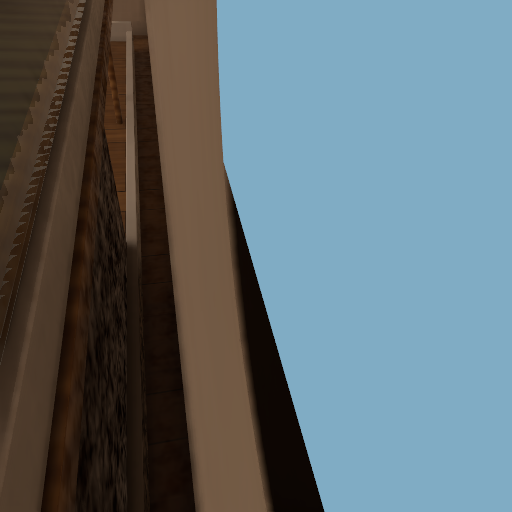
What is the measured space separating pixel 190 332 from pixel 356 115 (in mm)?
118

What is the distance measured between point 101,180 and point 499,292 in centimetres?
91.0

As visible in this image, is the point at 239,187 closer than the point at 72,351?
No

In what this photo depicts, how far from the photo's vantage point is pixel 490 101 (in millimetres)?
99

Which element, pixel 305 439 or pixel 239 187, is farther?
pixel 239 187

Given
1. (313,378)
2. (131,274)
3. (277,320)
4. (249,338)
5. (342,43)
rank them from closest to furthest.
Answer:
(342,43)
(313,378)
(277,320)
(249,338)
(131,274)

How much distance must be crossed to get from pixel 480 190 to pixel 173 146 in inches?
3.01

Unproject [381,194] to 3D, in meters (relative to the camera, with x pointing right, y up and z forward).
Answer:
(0.046, 0.023, 0.153)

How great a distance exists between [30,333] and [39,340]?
18mm

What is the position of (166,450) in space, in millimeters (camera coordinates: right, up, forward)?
(-216, -470, 1008)

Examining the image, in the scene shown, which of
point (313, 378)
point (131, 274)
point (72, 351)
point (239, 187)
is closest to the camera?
point (313, 378)

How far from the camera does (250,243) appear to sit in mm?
403

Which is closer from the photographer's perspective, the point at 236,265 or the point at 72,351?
the point at 72,351

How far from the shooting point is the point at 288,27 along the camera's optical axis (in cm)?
23.5

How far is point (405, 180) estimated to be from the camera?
137 millimetres

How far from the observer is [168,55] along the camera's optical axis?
0.06 meters

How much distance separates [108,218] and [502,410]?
0.95m

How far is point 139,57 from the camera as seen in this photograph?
8.920 feet

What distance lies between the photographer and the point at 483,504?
0.377ft

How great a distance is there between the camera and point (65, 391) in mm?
329

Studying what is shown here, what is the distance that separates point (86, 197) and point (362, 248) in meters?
0.42

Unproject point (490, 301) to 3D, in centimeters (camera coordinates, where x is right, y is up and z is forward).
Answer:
(5.9, -1.1, 10.5)

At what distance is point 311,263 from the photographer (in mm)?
235
